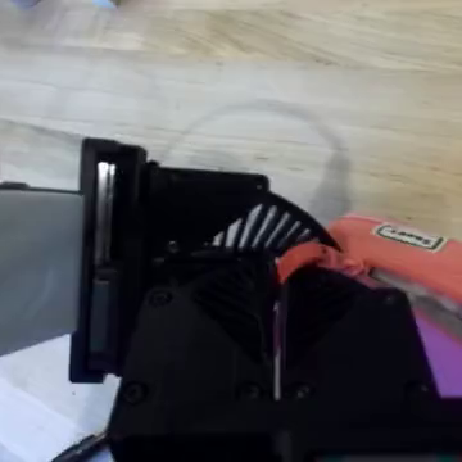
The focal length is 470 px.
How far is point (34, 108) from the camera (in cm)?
48.2
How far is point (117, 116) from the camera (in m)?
0.430
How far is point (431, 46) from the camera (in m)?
0.325
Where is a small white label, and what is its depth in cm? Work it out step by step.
Location: (404, 235)
Endpoints: (374, 227), (441, 245)
Size in the image = sqrt((441 - 374)**2 + (245 - 227)**2) = 69 px
Real size ~ 3.4 cm
Distance = focal length * real size / size in the image = 470 * 3.4 / 69 = 23.2 cm
